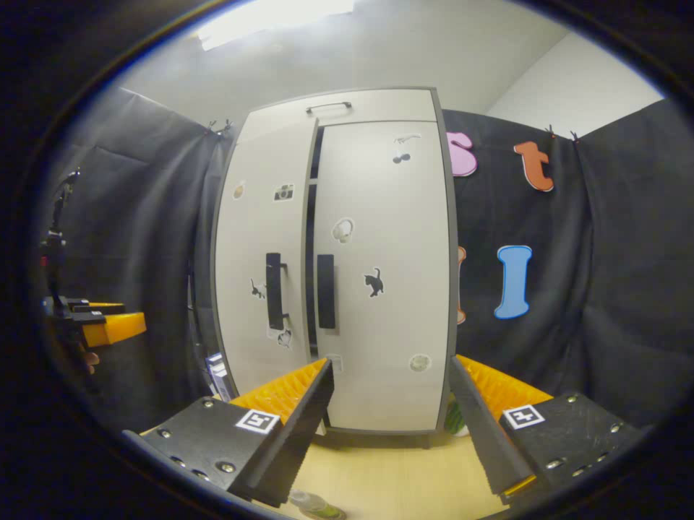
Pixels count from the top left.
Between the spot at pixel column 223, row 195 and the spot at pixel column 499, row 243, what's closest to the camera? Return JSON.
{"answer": "spot at pixel column 223, row 195"}
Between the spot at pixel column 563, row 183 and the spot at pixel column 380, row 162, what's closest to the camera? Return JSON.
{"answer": "spot at pixel column 380, row 162"}
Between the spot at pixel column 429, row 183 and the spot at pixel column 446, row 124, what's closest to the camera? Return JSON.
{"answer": "spot at pixel column 429, row 183"}
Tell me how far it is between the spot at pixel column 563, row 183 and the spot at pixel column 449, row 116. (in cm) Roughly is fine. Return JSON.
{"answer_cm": 64}
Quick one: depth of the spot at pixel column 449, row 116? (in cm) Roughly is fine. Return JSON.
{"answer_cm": 78}
